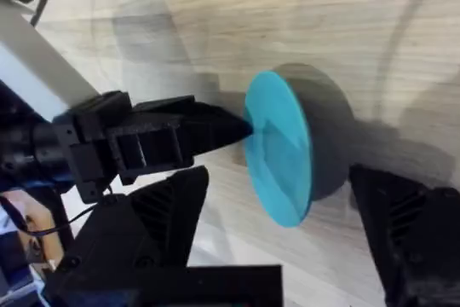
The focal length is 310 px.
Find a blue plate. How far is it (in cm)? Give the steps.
Position in the image: (278, 144)
Edge pixels: (273, 71), (282, 225)
Size in the image = sqrt((282 - 273)^2 + (225 - 71)^2) = 154 px
Actual size ≈ 11.1 cm
Distance = focal length * actual size / size in the image = 310 * 11.1 / 154 = 22.3 cm
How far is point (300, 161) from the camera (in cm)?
19.9
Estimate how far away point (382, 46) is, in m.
0.190
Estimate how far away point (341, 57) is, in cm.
20.8
